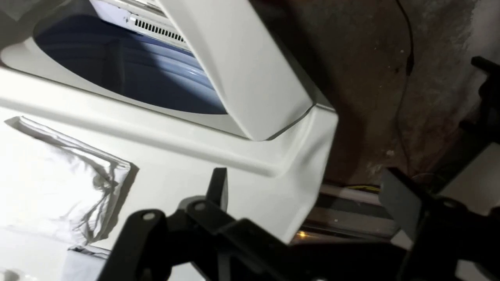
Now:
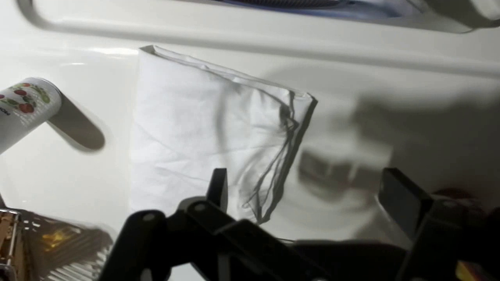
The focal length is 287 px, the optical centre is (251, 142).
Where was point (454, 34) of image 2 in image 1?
[237, 141]
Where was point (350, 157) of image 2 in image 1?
[165, 205]
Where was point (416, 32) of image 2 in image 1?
[214, 135]
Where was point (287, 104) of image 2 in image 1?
[107, 171]
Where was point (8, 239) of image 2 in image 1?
out of view
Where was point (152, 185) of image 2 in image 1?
[7, 206]
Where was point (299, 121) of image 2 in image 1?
[118, 183]
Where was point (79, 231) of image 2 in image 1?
out of view
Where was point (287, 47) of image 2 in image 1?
[123, 130]
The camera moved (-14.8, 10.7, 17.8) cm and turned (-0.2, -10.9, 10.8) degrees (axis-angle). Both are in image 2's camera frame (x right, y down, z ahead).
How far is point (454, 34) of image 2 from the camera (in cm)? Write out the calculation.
In image 1: (237, 141)
Lens distortion: small
With the camera's turn undone = (237, 141) rotated by (0.2, 10.9, -10.8) degrees = (292, 137)
Parallax in x = 292 − 454 = -162 px
Pixels from centre = 292 − 251 = 41 px
Depth = (focal length × move right − pixels from centre × move ahead) / parallax = (287 × (-14.8) − 41 × 17.8) / (-162) = (-4247.6 − 729.8) / (-162) = -4977.4 / (-162) = 30.7 cm
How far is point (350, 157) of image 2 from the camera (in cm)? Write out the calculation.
In image 1: (165, 205)
Lens distortion: small
With the camera's turn undone = (165, 205) rotated by (0.2, 10.9, -10.8) degrees = (234, 211)
Parallax in x = 234 − 350 = -116 px
Pixels from centre = 234 − 251 = -17 px
Depth = (focal length × move right − pixels from centre × move ahead) / parallax = (287 × (-14.8) − (-17) × 17.8) / (-116) = (-4247.6 − (-302.6)) / (-116) = -3945 / (-116) = 34.0 cm
